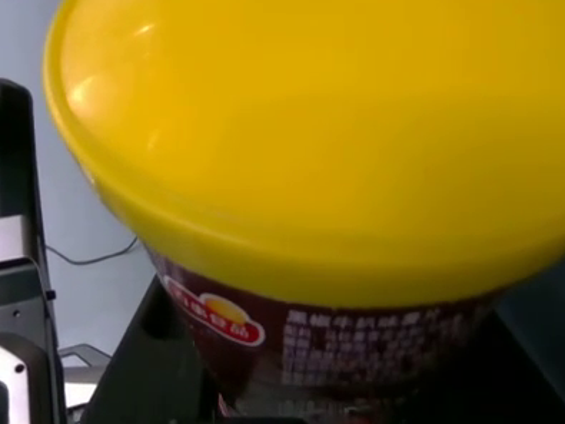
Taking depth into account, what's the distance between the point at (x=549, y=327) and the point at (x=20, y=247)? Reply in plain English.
The actual distance between the point at (x=549, y=327) and the point at (x=20, y=247) is close to 43.7 centimeters.

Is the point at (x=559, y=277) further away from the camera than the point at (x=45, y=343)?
No

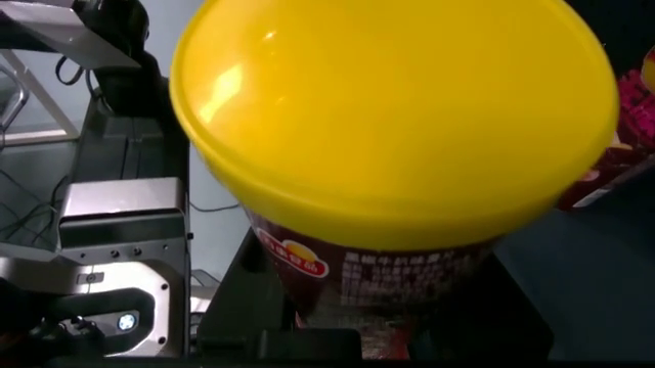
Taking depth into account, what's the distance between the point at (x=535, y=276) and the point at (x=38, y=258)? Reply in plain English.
The actual distance between the point at (x=535, y=276) and the point at (x=38, y=258) is close to 50.3 centimeters.

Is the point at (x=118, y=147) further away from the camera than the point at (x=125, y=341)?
Yes

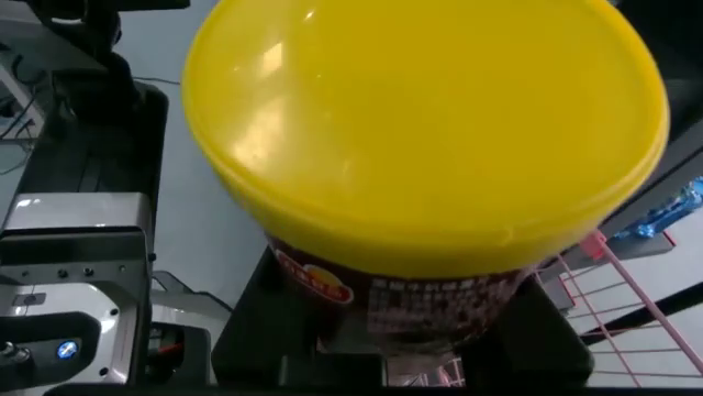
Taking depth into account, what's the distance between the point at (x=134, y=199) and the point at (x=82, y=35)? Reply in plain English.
The actual distance between the point at (x=134, y=199) and the point at (x=82, y=35) is close to 19.4 centimeters.

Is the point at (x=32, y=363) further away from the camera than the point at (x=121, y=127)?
No

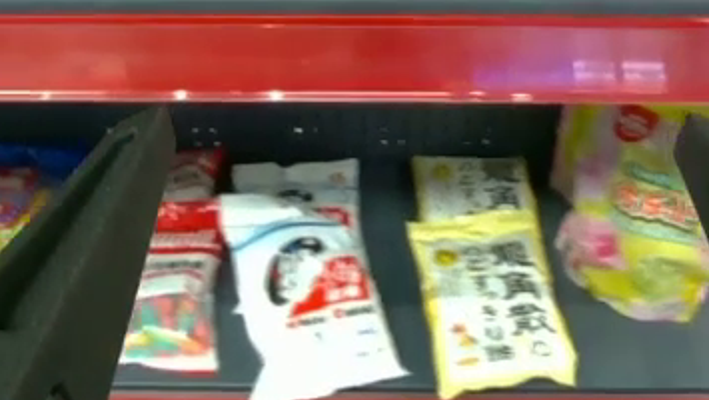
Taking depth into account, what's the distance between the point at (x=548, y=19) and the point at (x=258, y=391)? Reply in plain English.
The actual distance between the point at (x=548, y=19) and the point at (x=258, y=391) is close to 34.9 centimeters.

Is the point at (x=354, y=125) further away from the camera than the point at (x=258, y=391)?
Yes

